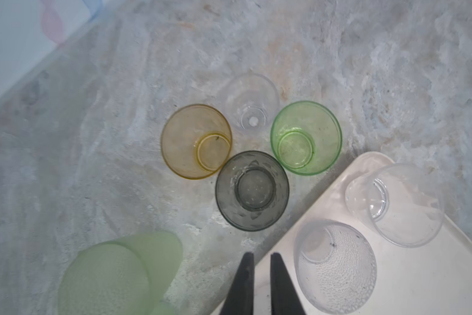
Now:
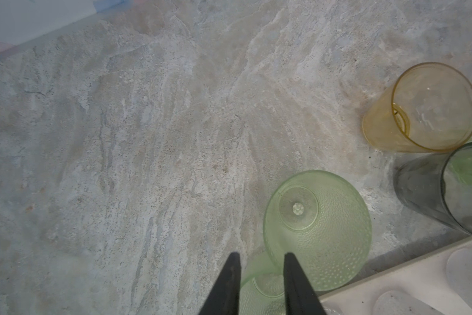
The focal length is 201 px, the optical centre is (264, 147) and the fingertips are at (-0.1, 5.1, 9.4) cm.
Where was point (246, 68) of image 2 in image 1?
[83, 152]
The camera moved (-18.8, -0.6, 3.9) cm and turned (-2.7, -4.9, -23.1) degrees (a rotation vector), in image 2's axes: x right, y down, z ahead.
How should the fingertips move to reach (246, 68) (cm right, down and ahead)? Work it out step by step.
In image 1: (83, 152)
Lens distortion: small
Corrected for the turn = (83, 152) rotated by (2.7, 4.9, 23.1) degrees = (124, 79)
Shift in x = 124 - 246 = -122 px
Pixels from centre = 124 - 264 = -140 px
Depth = (focal length * move right - pixels from centre * move ahead) / shift = (201 * (-18.8) - (-140) * 3.9) / (-122) = (-3778.8 - (-546)) / (-122) = -3232.8 / (-122) = 26.5 cm
Right of the camera ≈ -2.3 cm
Down from the camera ≈ -9.8 cm
From the fingertips = (right, down, depth) - fingertips = (-2.3, -9.8, 26.5) - (-0.1, 5.1, 9.4) = (-2.2, -14.9, 17.1) cm
If I closed now, would that point be between the fingertips? no
